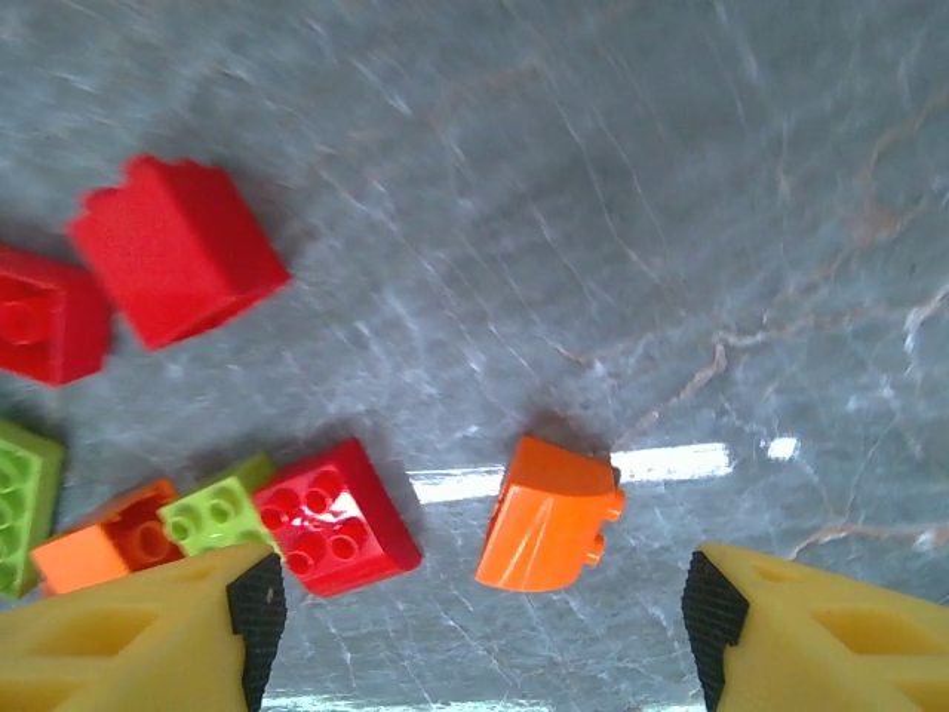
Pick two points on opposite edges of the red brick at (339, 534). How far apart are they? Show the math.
Physical size ≈ 4.4 cm
Edges: (299, 461), (367, 585)
Size in pixels = √((367 - 299)² + (585 - 461)²) = 141 px
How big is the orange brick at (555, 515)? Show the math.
Physical size ≈ 4.0 cm
Edges: (531, 590), (577, 452)
Size in pixels = √((577 - 531)² + (590 - 452)²) = 145 px
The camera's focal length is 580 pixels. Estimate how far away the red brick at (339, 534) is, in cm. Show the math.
Distance from the camera = focal length · physical size / size in pixels = 580 · 4.4 / 141 = 18.1 cm
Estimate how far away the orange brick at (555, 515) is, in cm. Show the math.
Distance from the camera = focal length · physical size / size in pixels = 580 · 4.0 / 145 = 16.0 cm
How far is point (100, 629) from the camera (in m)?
0.069
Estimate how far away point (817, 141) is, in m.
0.143
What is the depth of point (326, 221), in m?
0.168
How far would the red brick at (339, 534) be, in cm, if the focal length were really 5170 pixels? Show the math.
Distance from the camera = focal length · physical size / size in pixels = 5170 · 4.4 / 141 = 161.3 cm
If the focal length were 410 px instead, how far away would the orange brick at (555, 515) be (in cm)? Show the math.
Distance from the camera = focal length · physical size / size in pixels = 410 · 4.0 / 145 = 11.3 cm
